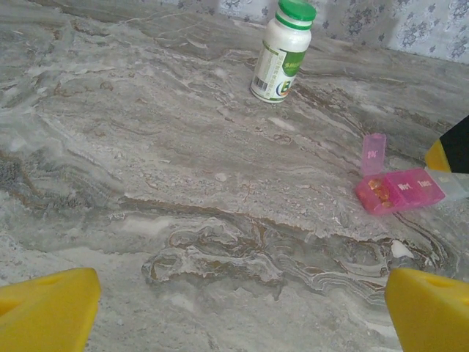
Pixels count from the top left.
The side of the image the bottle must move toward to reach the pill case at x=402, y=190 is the right.
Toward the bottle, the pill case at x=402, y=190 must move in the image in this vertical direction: up.
